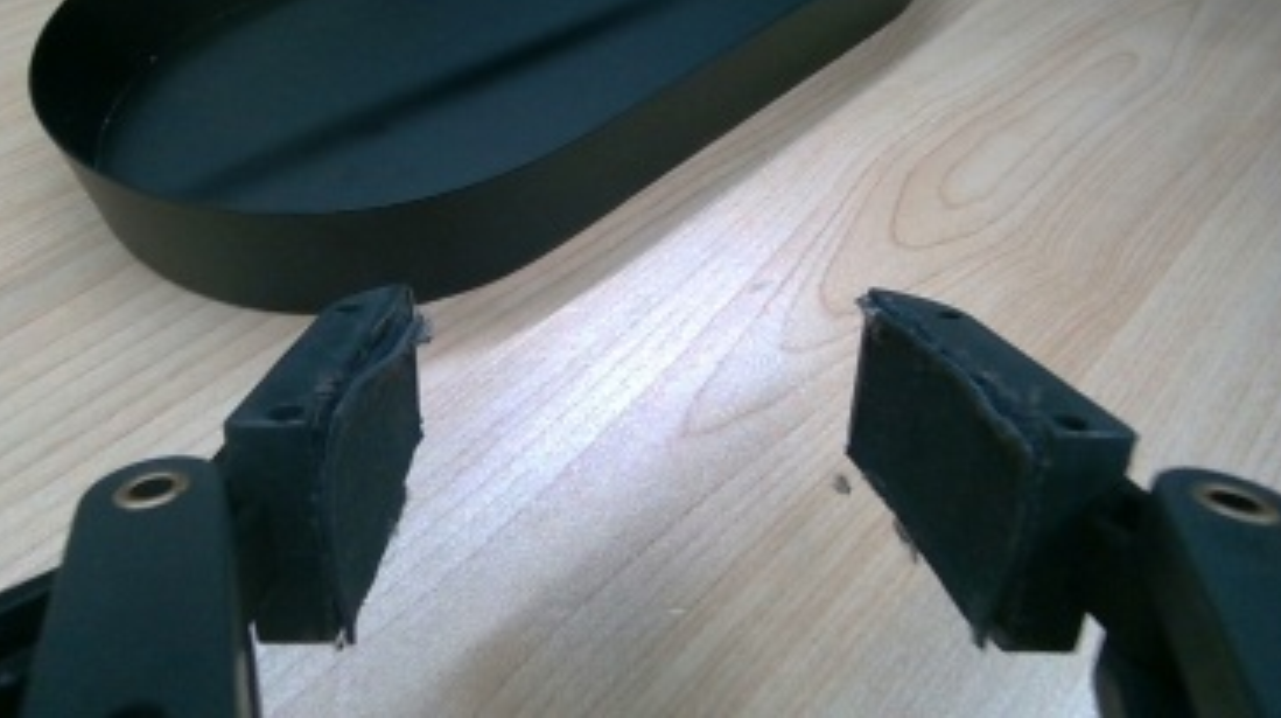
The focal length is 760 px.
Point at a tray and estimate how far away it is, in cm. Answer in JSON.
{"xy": [523, 208], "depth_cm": 16.4}
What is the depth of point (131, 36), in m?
0.216
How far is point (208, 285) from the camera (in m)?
0.168
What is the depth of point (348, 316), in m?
0.091
